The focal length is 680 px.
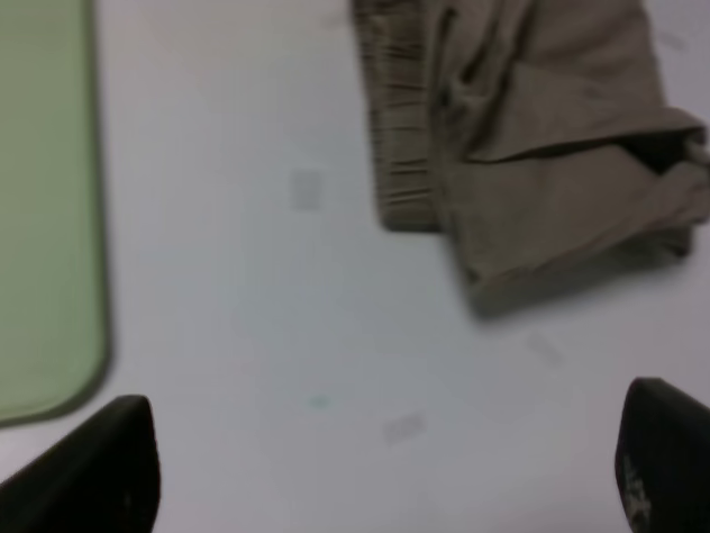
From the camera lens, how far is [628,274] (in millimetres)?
469

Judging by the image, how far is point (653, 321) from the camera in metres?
0.463

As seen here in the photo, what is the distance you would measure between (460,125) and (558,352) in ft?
0.516

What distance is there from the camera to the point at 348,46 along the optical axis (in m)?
0.467

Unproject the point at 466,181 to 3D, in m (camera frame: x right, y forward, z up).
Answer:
(0.065, 0.397, 0.049)

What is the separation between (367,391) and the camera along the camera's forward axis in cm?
39.2

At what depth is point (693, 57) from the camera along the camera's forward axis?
550 millimetres

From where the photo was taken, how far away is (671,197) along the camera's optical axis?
14.62 inches

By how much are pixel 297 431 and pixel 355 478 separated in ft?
0.134

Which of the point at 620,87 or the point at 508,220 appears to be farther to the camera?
the point at 620,87

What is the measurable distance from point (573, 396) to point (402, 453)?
119 mm

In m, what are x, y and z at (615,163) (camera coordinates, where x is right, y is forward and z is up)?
(0.149, 0.395, 0.059)

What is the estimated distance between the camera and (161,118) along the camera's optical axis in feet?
1.354

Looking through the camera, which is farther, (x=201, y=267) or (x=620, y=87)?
(x=620, y=87)

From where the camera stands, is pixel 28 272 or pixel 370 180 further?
pixel 370 180

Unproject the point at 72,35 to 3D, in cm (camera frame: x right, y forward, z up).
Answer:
(-16.8, 41.0, 13.7)

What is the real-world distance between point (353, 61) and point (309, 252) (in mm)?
144

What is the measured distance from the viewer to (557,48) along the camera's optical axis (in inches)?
17.86

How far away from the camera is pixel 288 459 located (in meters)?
0.368

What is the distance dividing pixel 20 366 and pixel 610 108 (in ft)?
1.189

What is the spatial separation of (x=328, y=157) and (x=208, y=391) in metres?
0.164
